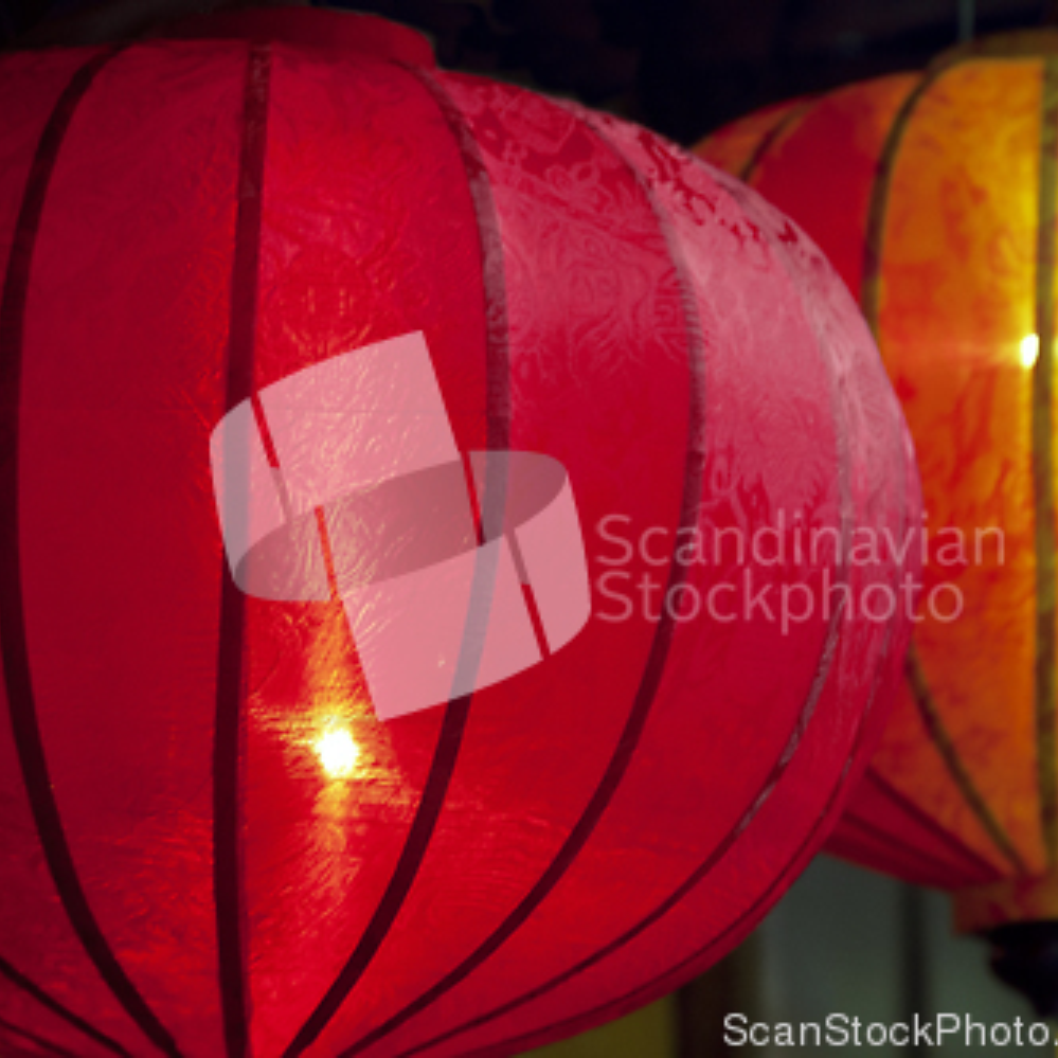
(1) Could you estimate how far the lantern seam @ column 1050, row 468 is from the camera in inches?
Solution: 53.1 in
(2) how far between pixel column 455, row 392 and the lantern top rim @ column 1046, row 46
(Unit: inches)
Solution: 19.7 in
(3) Who is nearer to the camera, pixel column 36, row 741 or the lantern top rim @ column 1046, row 46?
Solution: pixel column 36, row 741
(4) Distance of the lantern bottom fitting @ column 1056, row 900 from the lens in inches?
Solution: 57.3 in
